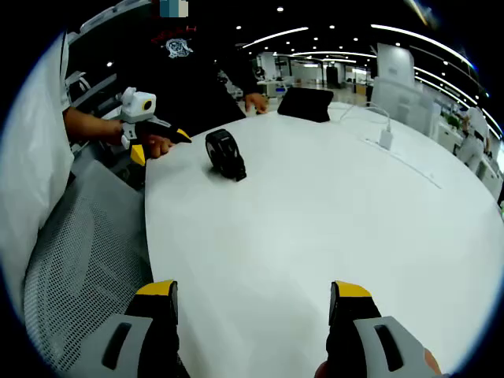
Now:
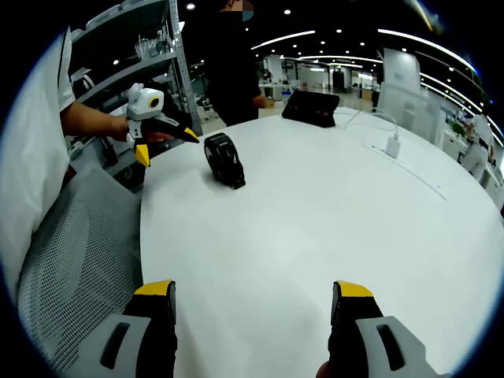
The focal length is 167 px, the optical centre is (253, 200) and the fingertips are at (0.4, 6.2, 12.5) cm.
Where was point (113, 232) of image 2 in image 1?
[118, 228]
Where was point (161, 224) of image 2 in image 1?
[163, 221]
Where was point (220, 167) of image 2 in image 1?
[222, 161]
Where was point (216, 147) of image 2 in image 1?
[218, 142]
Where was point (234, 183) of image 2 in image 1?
[236, 176]
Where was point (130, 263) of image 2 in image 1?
[135, 258]
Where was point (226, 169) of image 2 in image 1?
[227, 163]
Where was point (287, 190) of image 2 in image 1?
[287, 182]
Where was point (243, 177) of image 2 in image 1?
[244, 169]
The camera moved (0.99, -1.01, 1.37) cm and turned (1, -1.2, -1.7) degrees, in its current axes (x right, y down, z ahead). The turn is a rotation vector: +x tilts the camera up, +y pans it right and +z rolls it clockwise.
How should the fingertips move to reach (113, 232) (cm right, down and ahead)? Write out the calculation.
In image 1: (118, 228)
Lens distortion: too large to triangulate
Estimated depth ~ 21.2 cm
Right of the camera ~ -24.5 cm
Down from the camera ~ 5.7 cm
Offset = (right, down, depth) - fingertips = (-24.5, 5.7, 21.2) - (0.4, 6.2, 12.5) = (-24.9, -0.5, 8.7) cm
Between the fingers? no
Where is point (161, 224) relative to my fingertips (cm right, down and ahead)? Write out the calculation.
In image 1: (163, 221)
Lens distortion: too large to triangulate
Estimated depth ~ 25.9 cm
Right of the camera ~ -16.3 cm
Down from the camera ~ 4.3 cm
Offset = (right, down, depth) - fingertips = (-16.3, 4.3, 25.9) - (0.4, 6.2, 12.5) = (-16.7, -1.9, 13.4) cm
Between the fingers? no
